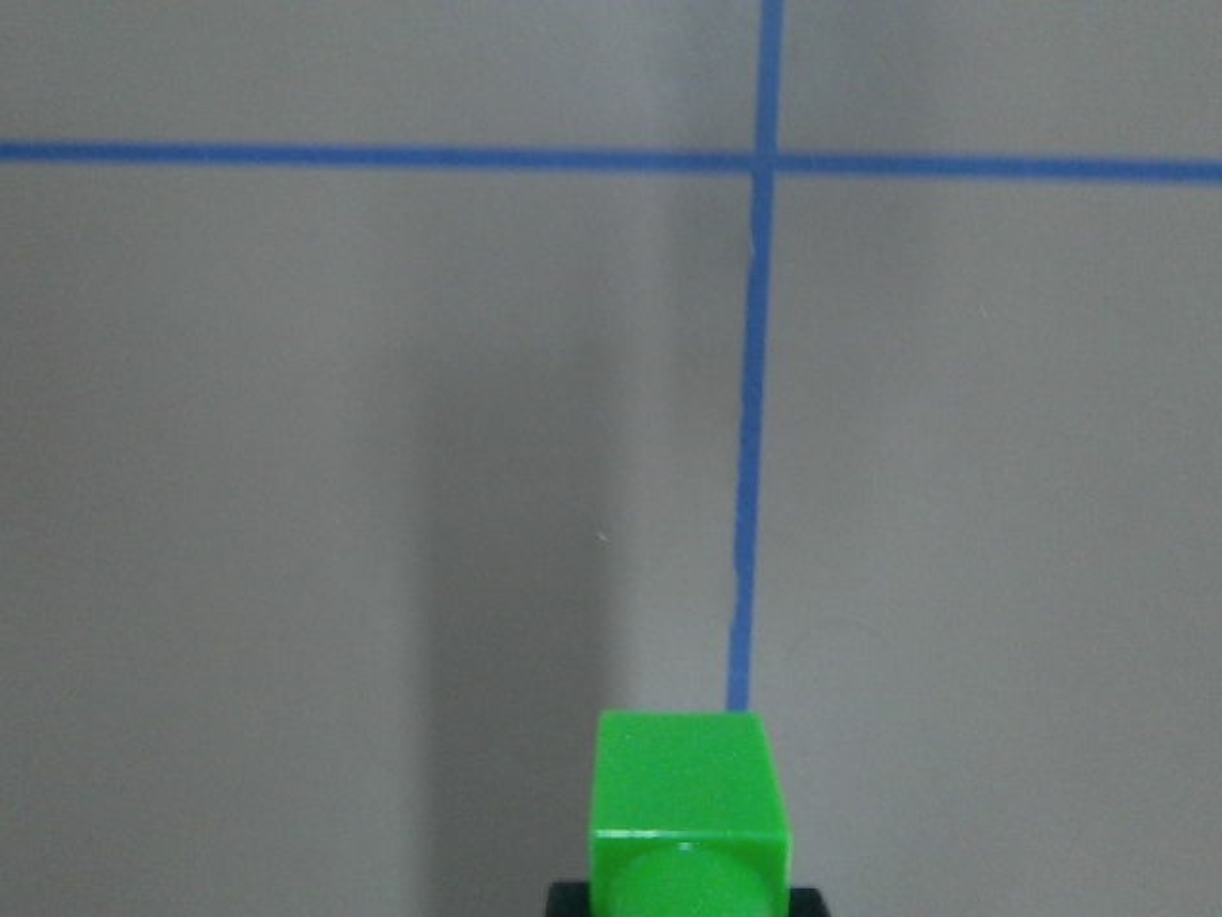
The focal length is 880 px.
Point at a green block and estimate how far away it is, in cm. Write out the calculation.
Location: (690, 830)
Opposite edges: (592, 813), (783, 813)
Apparent span = 783 - 592 = 191 px
Real span ~ 3.1 cm
Depth = focal length * real span / apparent span = 880 * 3.1 / 191 = 14.3 cm
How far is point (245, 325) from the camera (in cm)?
42.7
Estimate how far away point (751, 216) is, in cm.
40.0
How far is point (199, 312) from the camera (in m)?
0.429
